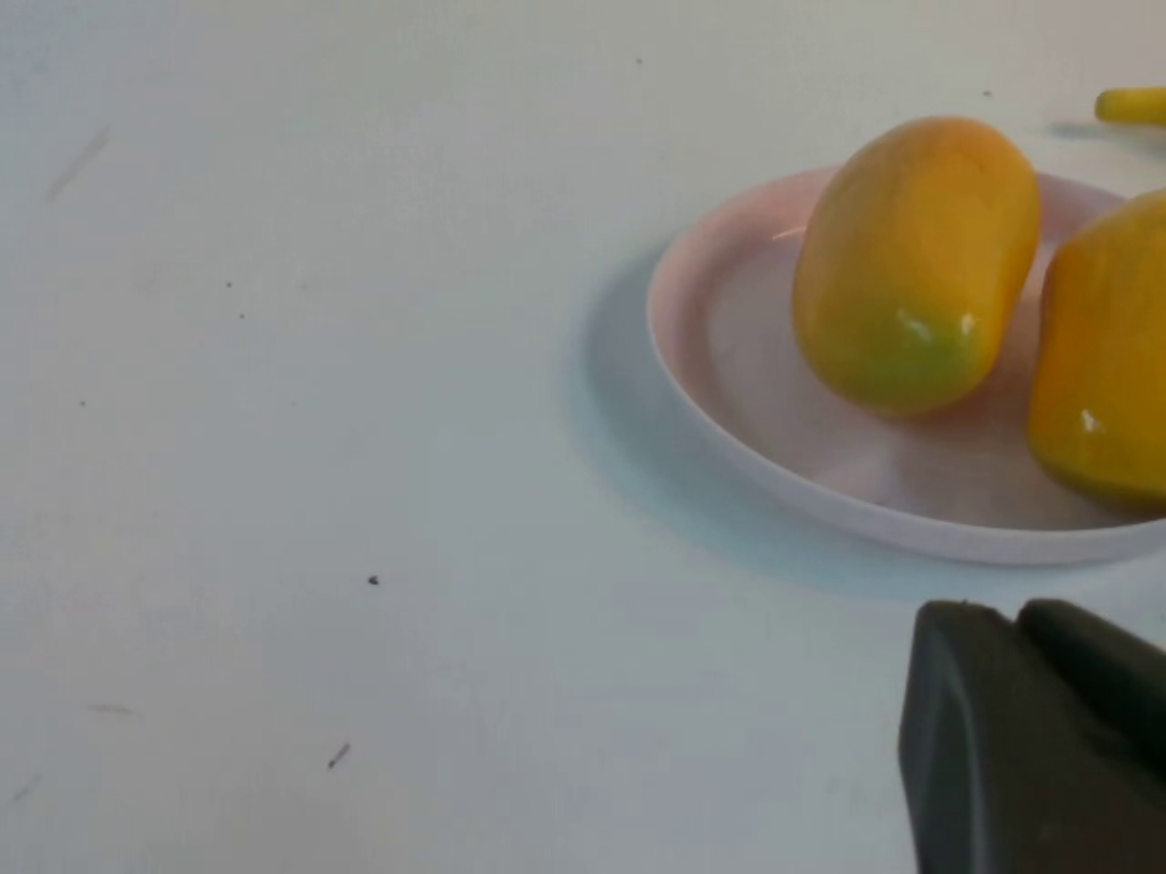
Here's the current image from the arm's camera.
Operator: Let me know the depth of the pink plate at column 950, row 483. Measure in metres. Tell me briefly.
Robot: Around 0.306 m.
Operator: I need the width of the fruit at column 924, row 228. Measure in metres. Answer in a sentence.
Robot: I'd put it at 0.062 m.
